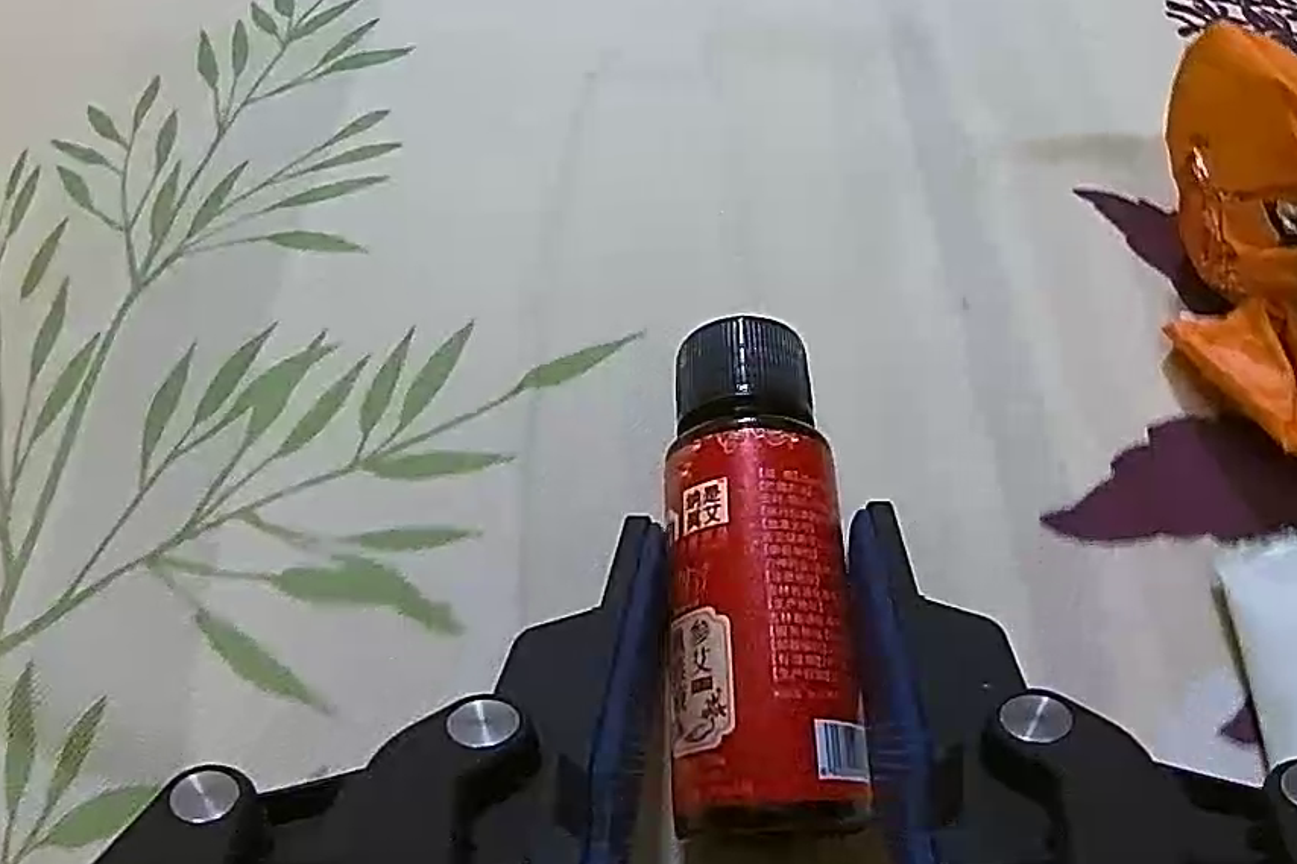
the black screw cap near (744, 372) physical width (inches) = 0.7
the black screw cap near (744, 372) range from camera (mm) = 126
